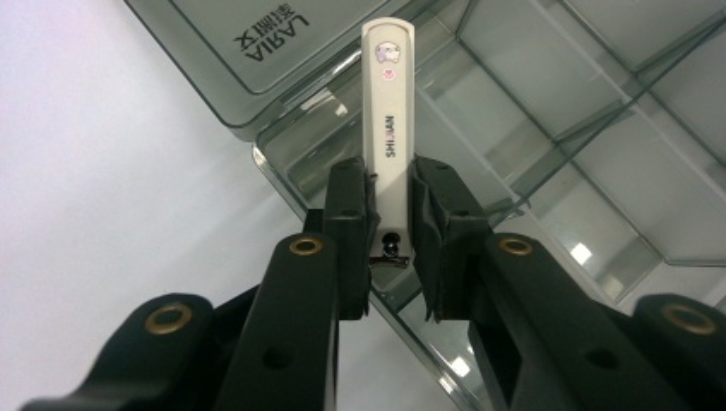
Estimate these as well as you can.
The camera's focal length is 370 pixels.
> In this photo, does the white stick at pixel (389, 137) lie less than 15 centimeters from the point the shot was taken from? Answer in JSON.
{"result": true}
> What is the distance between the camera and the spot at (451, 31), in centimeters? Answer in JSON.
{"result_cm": 15.5}
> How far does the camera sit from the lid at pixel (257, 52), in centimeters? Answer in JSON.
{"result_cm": 13.4}
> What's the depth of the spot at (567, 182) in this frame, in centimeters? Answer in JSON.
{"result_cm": 14.9}
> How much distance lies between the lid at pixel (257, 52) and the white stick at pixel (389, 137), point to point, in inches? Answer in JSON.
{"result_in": 2.9}
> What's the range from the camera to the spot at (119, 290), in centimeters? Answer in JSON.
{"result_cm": 13.8}
